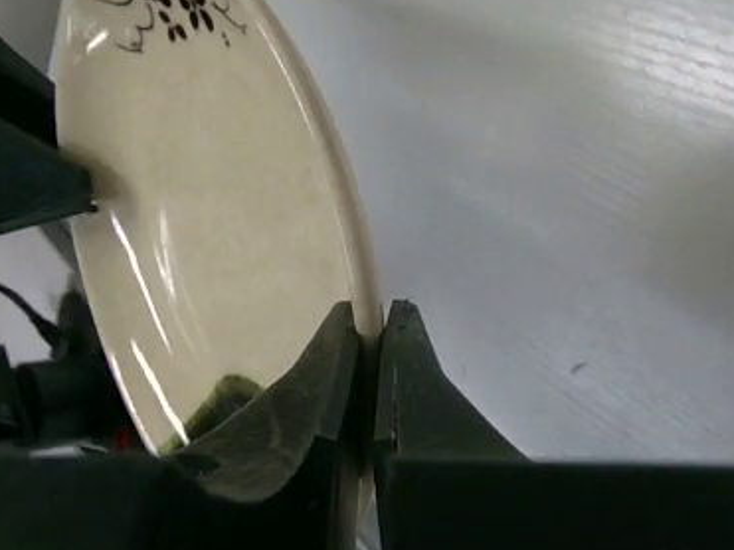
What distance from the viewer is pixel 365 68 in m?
0.39

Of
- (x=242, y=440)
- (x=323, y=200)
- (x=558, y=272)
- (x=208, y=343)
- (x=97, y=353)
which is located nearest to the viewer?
(x=242, y=440)

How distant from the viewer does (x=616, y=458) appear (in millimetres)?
297

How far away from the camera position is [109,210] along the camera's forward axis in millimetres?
234

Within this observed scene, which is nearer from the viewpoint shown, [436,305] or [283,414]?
[283,414]

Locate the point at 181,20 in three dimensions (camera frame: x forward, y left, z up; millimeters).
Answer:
(181, 44, 60)

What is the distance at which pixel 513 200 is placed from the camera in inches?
12.92

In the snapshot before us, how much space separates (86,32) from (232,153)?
58mm

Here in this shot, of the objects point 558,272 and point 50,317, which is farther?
point 50,317

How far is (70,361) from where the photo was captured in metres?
0.55

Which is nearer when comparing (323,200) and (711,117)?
(323,200)

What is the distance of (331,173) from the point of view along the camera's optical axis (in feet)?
0.45

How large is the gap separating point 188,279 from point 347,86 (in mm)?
212

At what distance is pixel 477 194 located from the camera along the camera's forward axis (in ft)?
1.12

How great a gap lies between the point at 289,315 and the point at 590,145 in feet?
0.55

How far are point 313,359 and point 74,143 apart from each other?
0.495 ft

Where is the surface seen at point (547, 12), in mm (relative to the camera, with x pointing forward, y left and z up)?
(312, -75, 109)

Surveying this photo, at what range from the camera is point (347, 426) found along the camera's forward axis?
0.288 ft

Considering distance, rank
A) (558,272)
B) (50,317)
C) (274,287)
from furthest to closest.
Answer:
1. (50,317)
2. (558,272)
3. (274,287)

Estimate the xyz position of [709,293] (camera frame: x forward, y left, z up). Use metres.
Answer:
(0.269, -0.121, -0.007)

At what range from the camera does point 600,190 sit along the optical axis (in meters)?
0.30

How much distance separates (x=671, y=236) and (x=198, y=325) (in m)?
0.17
